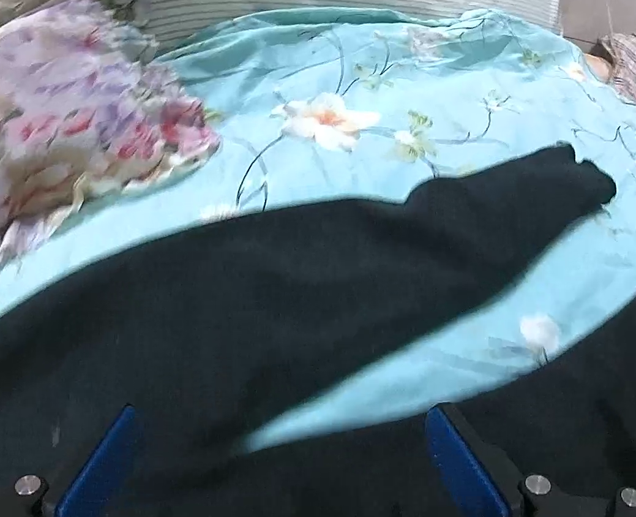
Camera-to-pixel (536, 23) range? Reply in plain English. Answer: From where the picture was taken, pixel (536, 23) is about 59.2cm away.
Which is closer to the camera if you compare the floral pillow at pixel (15, 146) and the turquoise floral bedspread at pixel (352, 73)? Reply in plain English. Answer: Between the floral pillow at pixel (15, 146) and the turquoise floral bedspread at pixel (352, 73), the one more in the foreground is the floral pillow.
Give me the depth of pixel (41, 29). Reply in plain English. Answer: Seen from the camera, pixel (41, 29) lies at a depth of 23.6cm.
I'd like the distance from the camera to pixel (365, 164). Reply in plain English. Answer: The estimated depth of pixel (365, 164) from the camera is 34.4cm.
From where this photo was taken, how far away is pixel (119, 144)? Reply in plain English. Answer: The camera's distance to pixel (119, 144) comes out to 30.6cm.
Can you measure the turquoise floral bedspread at pixel (352, 73) to the floral pillow at pixel (15, 146)? Reply in plain English. Answer: The straight-line distance between the turquoise floral bedspread at pixel (352, 73) and the floral pillow at pixel (15, 146) is 38.9cm.
between pixel (165, 11) and pixel (606, 270) which is further from camera
Reply in plain English. Answer: For pixel (165, 11) versus pixel (606, 270), the deeper object is pixel (165, 11).
